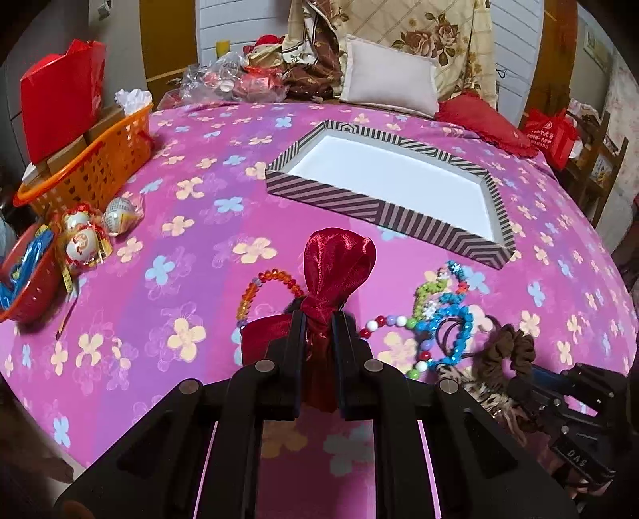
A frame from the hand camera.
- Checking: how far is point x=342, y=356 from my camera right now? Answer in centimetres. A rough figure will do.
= 9
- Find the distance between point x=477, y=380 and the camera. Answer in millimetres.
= 162
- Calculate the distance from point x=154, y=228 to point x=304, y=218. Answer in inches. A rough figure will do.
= 8
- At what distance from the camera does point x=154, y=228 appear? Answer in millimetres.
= 271
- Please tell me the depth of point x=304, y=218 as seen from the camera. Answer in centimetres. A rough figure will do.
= 29
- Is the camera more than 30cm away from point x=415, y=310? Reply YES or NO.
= NO.
